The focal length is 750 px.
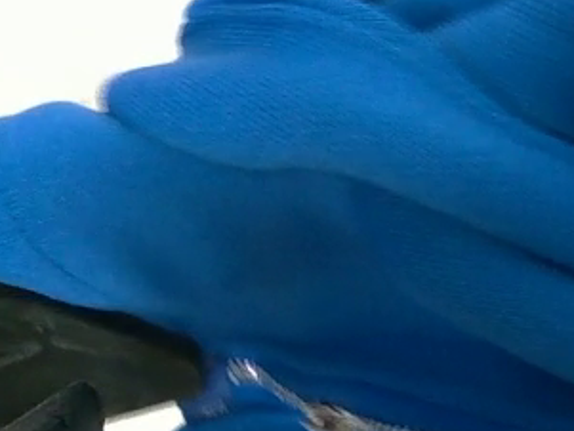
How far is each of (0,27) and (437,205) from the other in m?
0.229

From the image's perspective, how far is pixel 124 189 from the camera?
0.354 feet

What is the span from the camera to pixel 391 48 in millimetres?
97

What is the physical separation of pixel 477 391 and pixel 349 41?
1.95 inches

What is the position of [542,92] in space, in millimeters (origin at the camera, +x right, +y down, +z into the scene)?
(32, -15, 94)

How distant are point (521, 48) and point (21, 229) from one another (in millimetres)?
75

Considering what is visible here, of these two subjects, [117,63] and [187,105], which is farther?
[117,63]

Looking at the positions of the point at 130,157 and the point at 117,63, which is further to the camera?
the point at 117,63

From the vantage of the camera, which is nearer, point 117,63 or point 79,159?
point 79,159

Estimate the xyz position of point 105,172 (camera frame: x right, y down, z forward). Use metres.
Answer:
(-0.026, -0.006, 0.108)

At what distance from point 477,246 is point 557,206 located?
1.0 cm

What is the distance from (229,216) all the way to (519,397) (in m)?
0.046

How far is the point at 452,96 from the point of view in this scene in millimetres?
94

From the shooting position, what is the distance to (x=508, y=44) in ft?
0.309

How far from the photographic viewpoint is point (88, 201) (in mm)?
109

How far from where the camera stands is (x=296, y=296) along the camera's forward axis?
109 millimetres

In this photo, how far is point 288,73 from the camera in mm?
96

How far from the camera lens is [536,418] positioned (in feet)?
0.316

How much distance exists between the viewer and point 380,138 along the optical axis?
0.091m

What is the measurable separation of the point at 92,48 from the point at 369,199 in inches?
6.60

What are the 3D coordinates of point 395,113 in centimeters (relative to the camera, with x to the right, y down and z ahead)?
(1.3, -1.2, 9.1)
